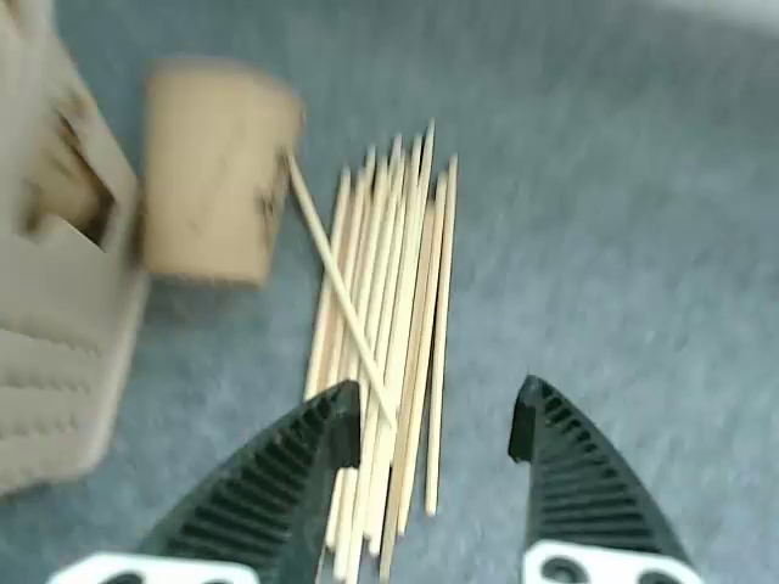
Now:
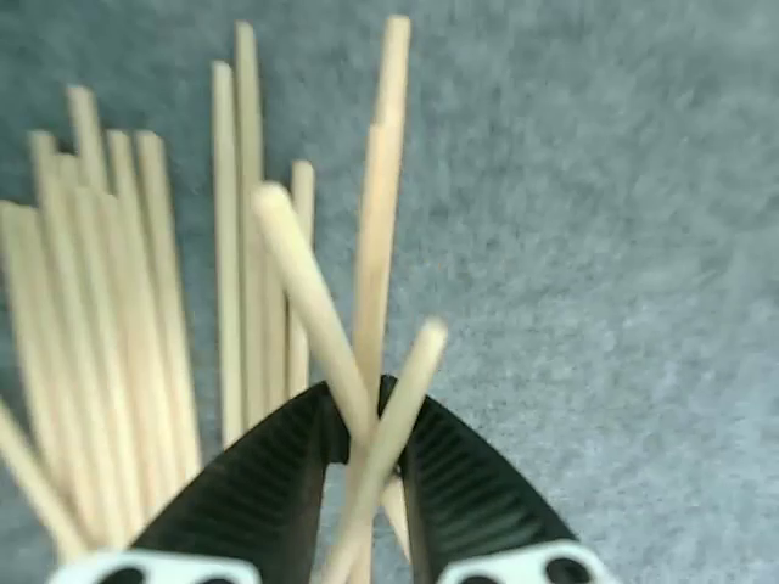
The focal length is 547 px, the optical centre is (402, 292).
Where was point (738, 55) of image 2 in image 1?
[679, 197]
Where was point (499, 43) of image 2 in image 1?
[570, 167]
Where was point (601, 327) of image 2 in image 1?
[608, 311]
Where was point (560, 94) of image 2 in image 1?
[595, 194]
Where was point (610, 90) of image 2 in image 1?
[618, 198]
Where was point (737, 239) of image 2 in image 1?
[678, 282]
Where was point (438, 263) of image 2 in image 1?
[530, 257]
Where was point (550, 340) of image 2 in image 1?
[582, 310]
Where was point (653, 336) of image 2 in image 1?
[635, 322]
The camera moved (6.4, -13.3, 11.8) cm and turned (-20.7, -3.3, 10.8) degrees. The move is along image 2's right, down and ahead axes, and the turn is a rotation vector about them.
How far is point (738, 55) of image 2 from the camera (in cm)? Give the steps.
Match in image 1: (679, 197)
Lens distortion: small
Corrected for the turn = (679, 197) rotated by (20.7, 3.3, -10.8) degrees = (723, -106)
Disparity in y = -106 - 55 = -161 px
Pixels from centre = -106 - 292 = -398 px
Depth = (focal length * move down - pixels from centre * move ahead) / disparity = (547 * (-13.3) - (-398) * 11.8) / (-161) = (-7275.1 - (-4696.4)) / (-161) = -2578.7 / (-161) = 16.0 cm
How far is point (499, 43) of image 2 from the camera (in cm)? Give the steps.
Match in image 1: (570, 167)
Lens distortion: small
Corrected for the turn = (570, 167) rotated by (20.7, 3.3, -10.8) degrees = (587, -117)
Disparity in y = -117 - 43 = -160 px
Pixels from centre = -117 - 292 = -409 px
Depth = (focal length * move down - pixels from centre * move ahead) / disparity = (547 * (-13.3) - (-409) * 11.8) / (-160) = (-7275.1 - (-4826.2)) / (-160) = -2448.9 / (-160) = 15.3 cm
